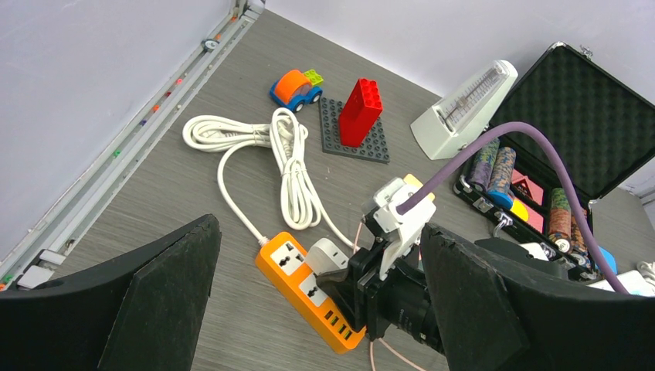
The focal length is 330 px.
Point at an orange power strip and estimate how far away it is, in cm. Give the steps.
Location: (280, 256)
Edges: (267, 243), (358, 343)
Apparent span = √((358 - 267)² + (343 - 243)²) = 135 px
Real span ≈ 15.7 cm
Distance = focal length × real span / apparent span = 330 × 15.7 / 135 = 38.4 cm
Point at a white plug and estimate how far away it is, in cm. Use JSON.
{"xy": [326, 259], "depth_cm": 37.0}
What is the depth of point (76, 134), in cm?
40.4
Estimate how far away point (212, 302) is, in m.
0.38
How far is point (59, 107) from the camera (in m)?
0.36
